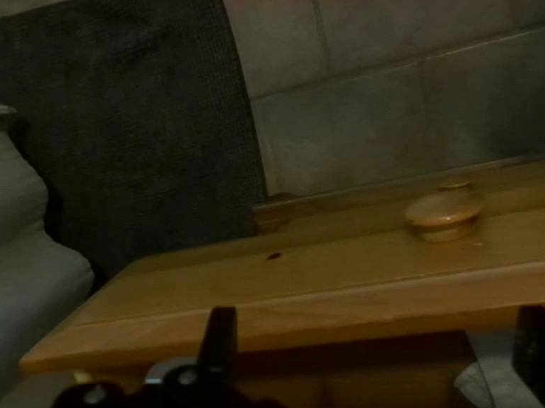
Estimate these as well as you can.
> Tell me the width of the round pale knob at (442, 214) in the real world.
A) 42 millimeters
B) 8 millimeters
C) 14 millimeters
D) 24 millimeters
A
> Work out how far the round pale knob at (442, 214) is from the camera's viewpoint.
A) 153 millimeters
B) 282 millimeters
B
